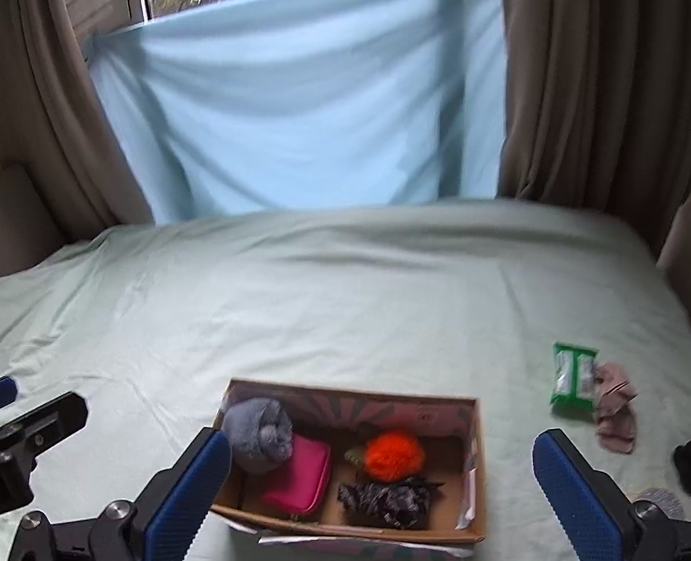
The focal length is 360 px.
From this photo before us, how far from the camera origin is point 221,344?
2.055ft

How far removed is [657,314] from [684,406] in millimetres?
211

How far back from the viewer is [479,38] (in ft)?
2.439

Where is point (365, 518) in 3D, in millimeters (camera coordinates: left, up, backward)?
(-20, -291, -374)

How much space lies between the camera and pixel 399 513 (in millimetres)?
352

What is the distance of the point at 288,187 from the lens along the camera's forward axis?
3.683 ft

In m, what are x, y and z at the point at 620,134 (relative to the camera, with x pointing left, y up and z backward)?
(-0.665, 0.399, -0.660)

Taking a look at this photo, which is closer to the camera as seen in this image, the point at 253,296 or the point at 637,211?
the point at 253,296

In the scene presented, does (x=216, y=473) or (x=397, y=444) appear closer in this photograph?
(x=216, y=473)

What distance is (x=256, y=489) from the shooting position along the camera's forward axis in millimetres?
417

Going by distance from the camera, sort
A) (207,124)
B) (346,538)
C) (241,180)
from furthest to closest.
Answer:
(241,180) > (207,124) > (346,538)

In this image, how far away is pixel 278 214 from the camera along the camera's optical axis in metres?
0.889

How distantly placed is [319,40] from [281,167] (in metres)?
0.414

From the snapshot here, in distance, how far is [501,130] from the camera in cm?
90.1

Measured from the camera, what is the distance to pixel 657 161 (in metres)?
0.661

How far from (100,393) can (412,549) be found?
2.085 ft

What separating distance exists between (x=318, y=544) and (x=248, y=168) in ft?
3.450

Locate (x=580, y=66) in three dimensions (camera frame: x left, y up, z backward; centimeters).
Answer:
(-47.1, 48.1, -54.5)

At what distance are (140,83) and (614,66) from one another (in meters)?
1.316

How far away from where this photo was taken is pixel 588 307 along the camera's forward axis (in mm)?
563

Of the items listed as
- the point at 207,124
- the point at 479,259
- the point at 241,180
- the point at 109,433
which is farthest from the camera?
the point at 241,180

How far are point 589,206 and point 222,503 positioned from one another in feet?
3.479
